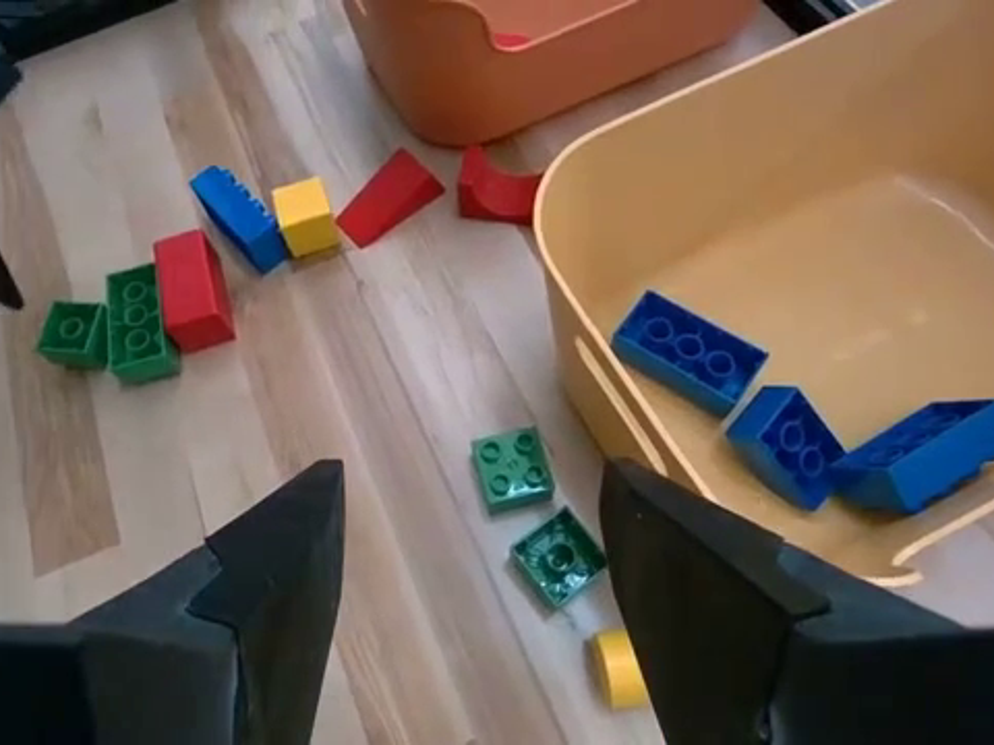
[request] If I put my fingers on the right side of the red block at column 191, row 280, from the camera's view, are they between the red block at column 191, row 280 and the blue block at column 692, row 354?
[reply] Yes
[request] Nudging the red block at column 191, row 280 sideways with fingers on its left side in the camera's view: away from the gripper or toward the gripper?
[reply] Toward the gripper
